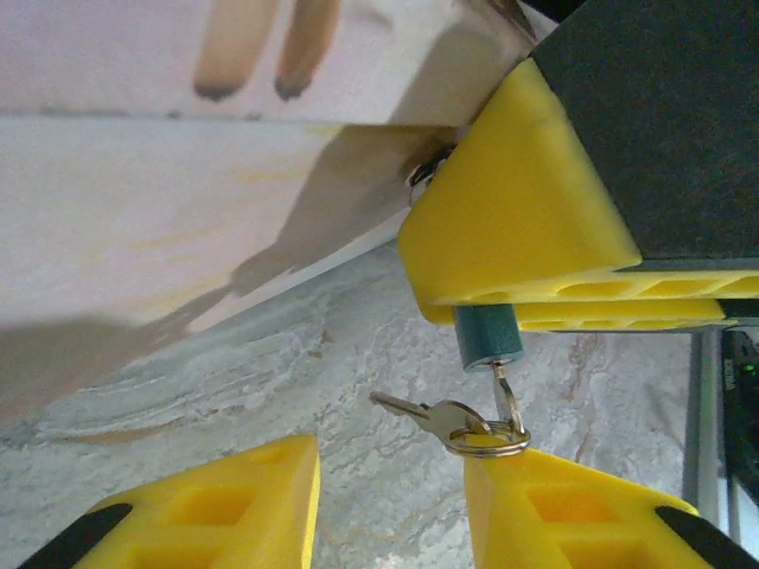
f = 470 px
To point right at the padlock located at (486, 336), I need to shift 2 centimetres right and 2 centimetres up.
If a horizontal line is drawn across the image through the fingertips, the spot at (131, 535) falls below it.
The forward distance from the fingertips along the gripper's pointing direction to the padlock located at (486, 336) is 1 centimetre.
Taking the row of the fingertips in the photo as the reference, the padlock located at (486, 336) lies above it.
